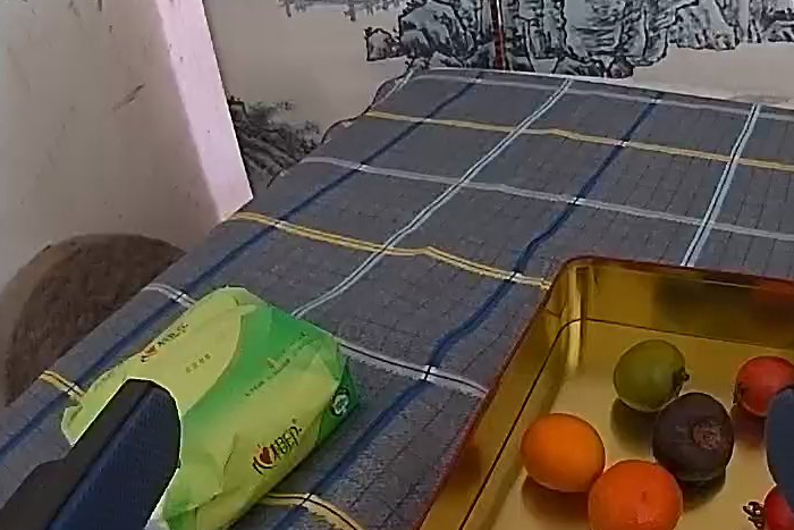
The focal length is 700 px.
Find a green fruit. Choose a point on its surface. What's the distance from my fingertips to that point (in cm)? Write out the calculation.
Where the fingertips would meet: pixel (471, 366), depth ≈ 13.1 cm
Green fruit: pixel (649, 377), depth ≈ 32.9 cm
Ahead = object depth - fingertip depth = 32.9 - 13.1 = 19.8 cm
Right of the fingertips ≈ 8.7 cm
Down from the fingertips ≈ 6.1 cm
Total distance = sqrt(ahead^2 + right^2 + down^2) = sqrt(19.8^2 + 8.7^2 + 6.1^2) = 22.5 cm
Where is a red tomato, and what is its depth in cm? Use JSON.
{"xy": [762, 377], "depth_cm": 32.0}
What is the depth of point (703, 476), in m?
0.29
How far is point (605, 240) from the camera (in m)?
0.49
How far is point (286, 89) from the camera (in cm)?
106.9
